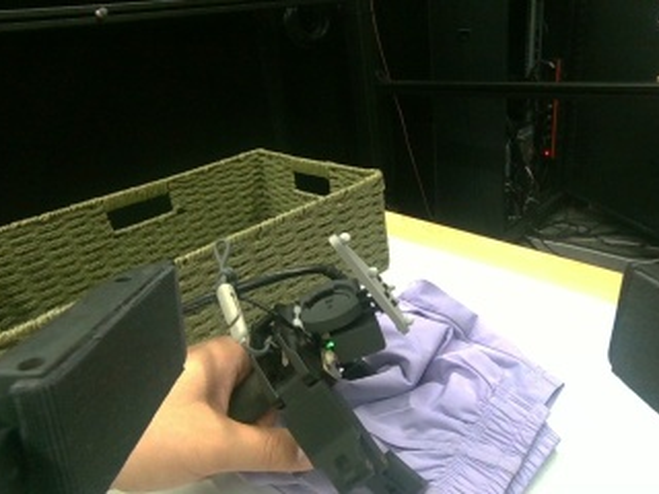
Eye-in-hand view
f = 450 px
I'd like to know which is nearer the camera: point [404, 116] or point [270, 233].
Closer: point [270, 233]

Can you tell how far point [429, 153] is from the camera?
Its depth is about 1.84 meters.

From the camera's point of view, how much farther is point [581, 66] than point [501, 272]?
About 1.35 meters.

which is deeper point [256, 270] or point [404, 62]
The more distant is point [404, 62].

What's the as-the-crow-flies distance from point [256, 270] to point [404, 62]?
Around 1.37 meters.

